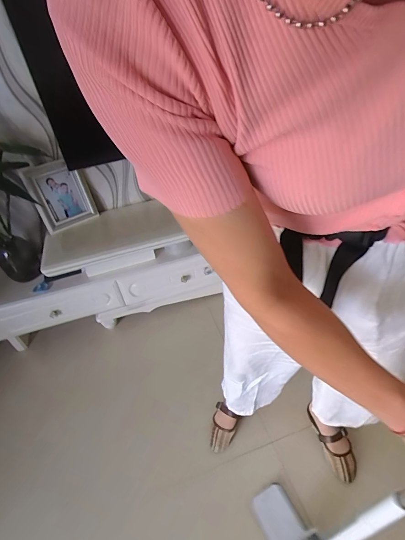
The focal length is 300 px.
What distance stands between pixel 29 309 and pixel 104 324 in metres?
0.326

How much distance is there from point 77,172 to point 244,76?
130.3 centimetres

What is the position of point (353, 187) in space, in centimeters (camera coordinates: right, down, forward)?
(12.4, -6.8, 24.7)

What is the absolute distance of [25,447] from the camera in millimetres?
1310

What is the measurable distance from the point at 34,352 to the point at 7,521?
2.171ft

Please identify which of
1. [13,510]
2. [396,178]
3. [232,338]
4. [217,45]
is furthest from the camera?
[13,510]

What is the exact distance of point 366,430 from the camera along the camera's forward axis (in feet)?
3.191

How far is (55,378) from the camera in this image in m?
1.418

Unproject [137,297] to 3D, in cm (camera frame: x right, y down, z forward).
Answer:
(-30.1, 12.9, 139.8)

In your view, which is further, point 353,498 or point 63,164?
point 63,164

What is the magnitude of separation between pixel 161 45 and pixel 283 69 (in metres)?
0.069

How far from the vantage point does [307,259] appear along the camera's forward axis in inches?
16.60

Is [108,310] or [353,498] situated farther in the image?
[108,310]

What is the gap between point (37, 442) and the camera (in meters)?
1.336

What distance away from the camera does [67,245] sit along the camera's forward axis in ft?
4.252

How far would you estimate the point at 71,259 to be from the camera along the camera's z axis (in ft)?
4.029

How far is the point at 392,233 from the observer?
378 mm

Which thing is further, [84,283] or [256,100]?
[84,283]

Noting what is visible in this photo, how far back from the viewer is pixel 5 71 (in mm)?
1070

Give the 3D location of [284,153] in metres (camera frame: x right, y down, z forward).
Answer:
(0.061, -0.087, 0.223)

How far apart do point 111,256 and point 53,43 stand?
0.758m

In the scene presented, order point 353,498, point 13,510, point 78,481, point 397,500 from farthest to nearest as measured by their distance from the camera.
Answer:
1. point 78,481
2. point 13,510
3. point 353,498
4. point 397,500
